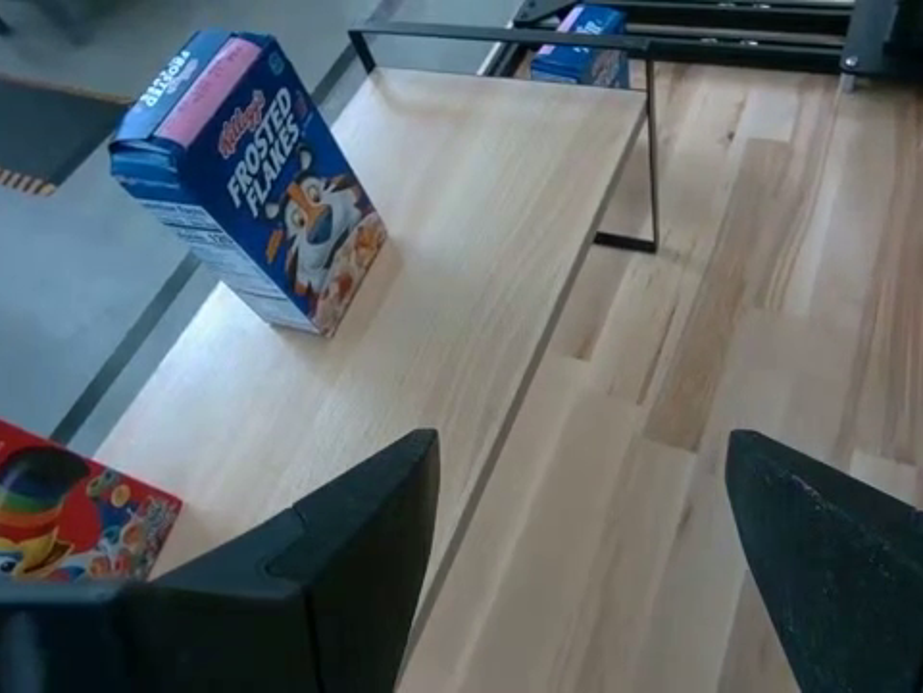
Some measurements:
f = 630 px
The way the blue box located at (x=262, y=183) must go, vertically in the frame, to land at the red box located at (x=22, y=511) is down.
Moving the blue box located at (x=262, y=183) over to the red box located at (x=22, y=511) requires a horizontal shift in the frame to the left.
